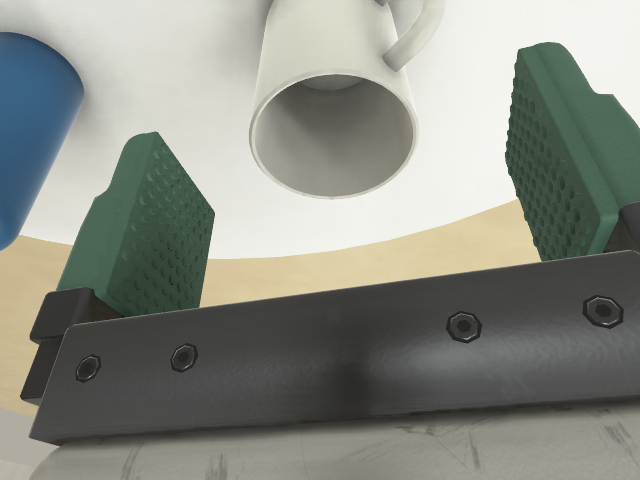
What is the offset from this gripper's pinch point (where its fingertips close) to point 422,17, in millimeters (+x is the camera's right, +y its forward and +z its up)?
(41, 71, 74)

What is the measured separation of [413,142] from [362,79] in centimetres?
11.1

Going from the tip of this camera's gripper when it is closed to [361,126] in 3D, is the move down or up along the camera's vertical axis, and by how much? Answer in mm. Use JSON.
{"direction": "up", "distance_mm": 49}

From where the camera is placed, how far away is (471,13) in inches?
11.21

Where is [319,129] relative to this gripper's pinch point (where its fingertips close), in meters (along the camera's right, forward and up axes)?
(-0.006, 0.174, 0.048)

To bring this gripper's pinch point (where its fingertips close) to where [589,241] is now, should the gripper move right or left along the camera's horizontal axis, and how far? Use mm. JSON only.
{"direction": "right", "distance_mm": 44}

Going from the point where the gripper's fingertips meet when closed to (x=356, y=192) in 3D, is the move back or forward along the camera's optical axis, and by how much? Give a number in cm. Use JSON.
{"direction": "forward", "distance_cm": 13.9}

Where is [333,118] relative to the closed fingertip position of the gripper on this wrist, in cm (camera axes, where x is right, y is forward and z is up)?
(0.4, 18.1, 5.8)

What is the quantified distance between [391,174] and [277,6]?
0.399 ft

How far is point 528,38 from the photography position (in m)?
0.299

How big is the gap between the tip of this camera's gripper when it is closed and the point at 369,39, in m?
0.119

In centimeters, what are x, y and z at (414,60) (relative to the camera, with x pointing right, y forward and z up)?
(6.7, 31.1, 12.7)

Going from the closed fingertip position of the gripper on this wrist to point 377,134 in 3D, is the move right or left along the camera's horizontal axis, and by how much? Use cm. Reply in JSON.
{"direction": "right", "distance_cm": 3.2}

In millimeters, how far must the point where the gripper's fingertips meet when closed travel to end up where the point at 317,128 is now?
181

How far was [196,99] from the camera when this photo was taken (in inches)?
13.23

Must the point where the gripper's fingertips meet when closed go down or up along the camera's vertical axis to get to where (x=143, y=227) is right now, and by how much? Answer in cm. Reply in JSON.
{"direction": "down", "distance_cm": 2.4}

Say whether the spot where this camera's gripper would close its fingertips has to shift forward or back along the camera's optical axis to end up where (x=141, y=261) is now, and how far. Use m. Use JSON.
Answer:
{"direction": "back", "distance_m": 0.023}

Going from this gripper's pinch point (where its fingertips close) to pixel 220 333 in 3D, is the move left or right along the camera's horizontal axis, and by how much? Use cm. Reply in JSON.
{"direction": "left", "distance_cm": 2.1}

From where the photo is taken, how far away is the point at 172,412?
0.214ft

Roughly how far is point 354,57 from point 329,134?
0.097 meters
